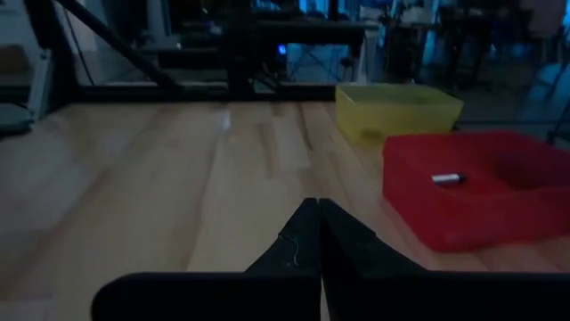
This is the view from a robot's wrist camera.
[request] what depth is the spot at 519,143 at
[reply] 34.6 centimetres
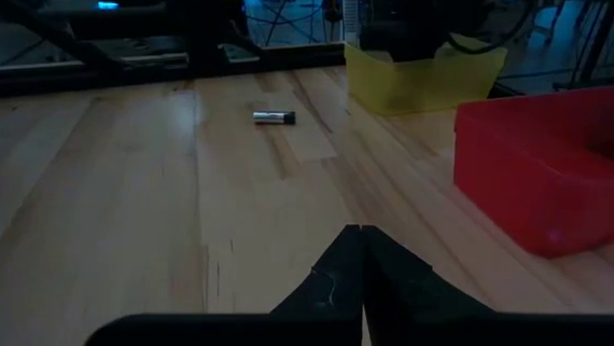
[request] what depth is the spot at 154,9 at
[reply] 77.4 centimetres
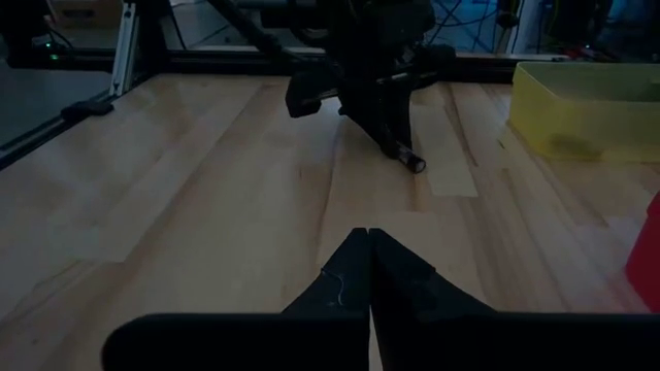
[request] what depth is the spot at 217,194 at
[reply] 30.2 centimetres
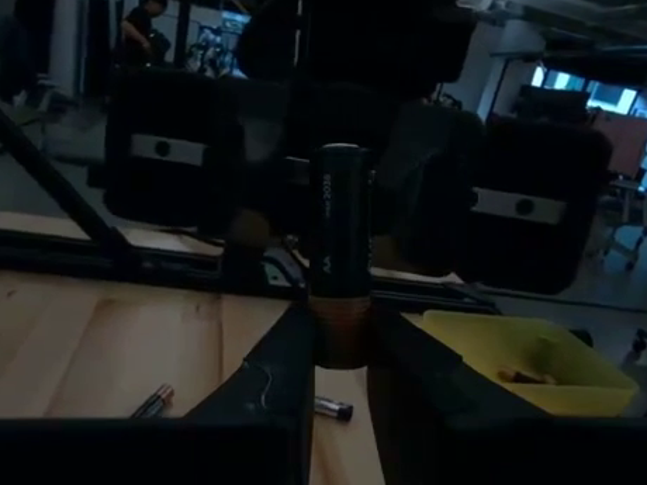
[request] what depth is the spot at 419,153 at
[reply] 17.3 centimetres
